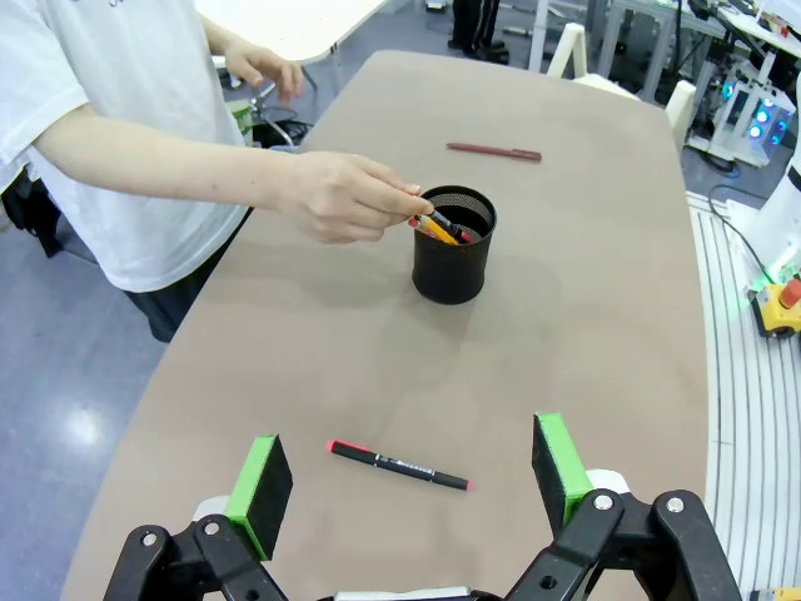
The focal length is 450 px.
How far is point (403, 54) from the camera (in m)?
0.823
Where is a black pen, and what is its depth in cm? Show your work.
Position in the image: (338, 447)
Edge pixels: (327, 444), (471, 488)
Span in pixels = √((471 − 327)² + (488 − 444)²) = 151 px
True span ≈ 13.7 cm
Distance = focal length × true span ÷ span in pixels = 450 × 13.7 ÷ 151 = 40.8 cm
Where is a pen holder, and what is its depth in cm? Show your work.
Position in the image: (448, 269)
Edge pixels: (440, 301), (462, 187)
Span in pixels = √((462 − 440)² + (301 − 187)²) = 116 px
True span ≈ 12.4 cm
Distance = focal length × true span ÷ span in pixels = 450 × 12.4 ÷ 116 = 48.1 cm
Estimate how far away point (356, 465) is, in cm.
40.4
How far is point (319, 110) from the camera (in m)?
2.392
